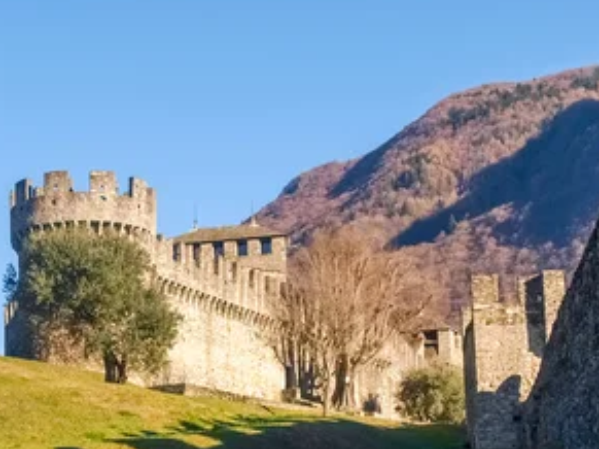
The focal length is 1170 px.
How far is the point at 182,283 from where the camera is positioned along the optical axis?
63.4 metres

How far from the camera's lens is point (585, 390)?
2045cm

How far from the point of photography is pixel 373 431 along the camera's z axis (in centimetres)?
3806

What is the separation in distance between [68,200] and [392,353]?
22.4m

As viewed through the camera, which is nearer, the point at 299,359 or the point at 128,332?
the point at 128,332

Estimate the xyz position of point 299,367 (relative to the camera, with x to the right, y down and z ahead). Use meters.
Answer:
(-0.01, 8.98, 73.34)

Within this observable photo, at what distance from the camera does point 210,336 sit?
218ft

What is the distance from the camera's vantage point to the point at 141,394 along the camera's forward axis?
38756 mm

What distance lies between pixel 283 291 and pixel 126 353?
25.2 metres

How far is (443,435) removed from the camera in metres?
43.3

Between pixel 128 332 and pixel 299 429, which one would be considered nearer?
pixel 299 429

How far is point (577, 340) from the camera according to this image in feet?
71.0

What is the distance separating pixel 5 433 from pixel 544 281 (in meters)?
18.1

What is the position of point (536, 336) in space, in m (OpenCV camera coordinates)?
(7.54, 3.60, 37.88)

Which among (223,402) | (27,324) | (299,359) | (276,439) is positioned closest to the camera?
(276,439)

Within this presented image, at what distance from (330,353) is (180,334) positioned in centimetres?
943

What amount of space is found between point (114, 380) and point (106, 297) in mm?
3578

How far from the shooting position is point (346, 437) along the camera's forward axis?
1319 inches

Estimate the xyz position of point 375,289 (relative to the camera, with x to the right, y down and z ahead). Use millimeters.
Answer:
(3686, 3169, 57286)

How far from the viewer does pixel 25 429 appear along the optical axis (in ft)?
95.4

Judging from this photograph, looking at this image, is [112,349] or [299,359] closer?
[112,349]

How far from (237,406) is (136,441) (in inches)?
674

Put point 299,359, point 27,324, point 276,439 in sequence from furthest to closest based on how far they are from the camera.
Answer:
point 299,359 → point 27,324 → point 276,439
